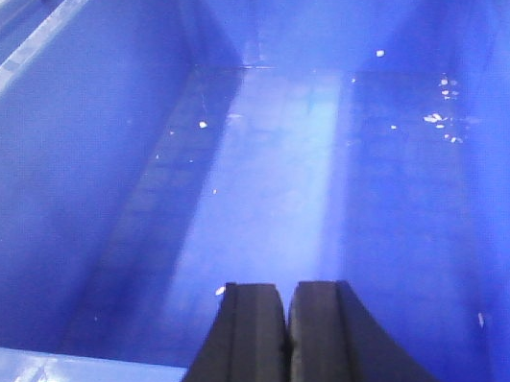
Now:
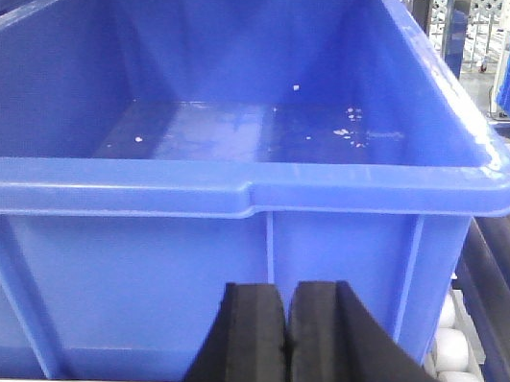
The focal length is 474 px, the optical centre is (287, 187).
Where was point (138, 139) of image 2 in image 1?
[202, 124]
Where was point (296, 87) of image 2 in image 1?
[380, 53]
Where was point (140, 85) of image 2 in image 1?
[202, 49]
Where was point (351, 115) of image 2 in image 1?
[445, 91]
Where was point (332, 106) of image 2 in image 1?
[422, 75]
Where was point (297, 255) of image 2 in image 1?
out of view
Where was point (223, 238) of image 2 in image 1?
out of view
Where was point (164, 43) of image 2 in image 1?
[228, 3]
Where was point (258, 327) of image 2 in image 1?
on the gripper
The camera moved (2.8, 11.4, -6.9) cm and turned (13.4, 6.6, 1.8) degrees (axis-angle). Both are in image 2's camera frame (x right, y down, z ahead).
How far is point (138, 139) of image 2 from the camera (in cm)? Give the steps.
Match in image 1: (202, 124)
Lens distortion: small
Corrected for the turn = (202, 124) rotated by (-13.4, -6.6, -1.8) degrees = (144, 239)
Shift in y = 239 - 139 = 100 px
Pixels from centre = 239 - 187 = 52 px
Depth = (focal length * move down - pixels from centre * move ahead) / shift = (474 * 11.4 - 52 * (-6.9)) / 100 = (5403.6 - (-358.8)) / 100 = 5762.4 / 100 = 57.6 cm
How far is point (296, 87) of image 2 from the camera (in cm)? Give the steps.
Match in image 1: (380, 53)
Lens distortion: small
Corrected for the turn = (380, 53) rotated by (-13.4, -6.6, -1.8) degrees = (319, 167)
Shift in y = 167 - 87 = 80 px
Pixels from centre = 167 - 187 = -20 px
Depth = (focal length * move down - pixels from centre * move ahead) / shift = (474 * 11.4 - (-20) * (-6.9)) / 80 = (5403.6 - 138) / 80 = 5265.6 / 80 = 65.8 cm
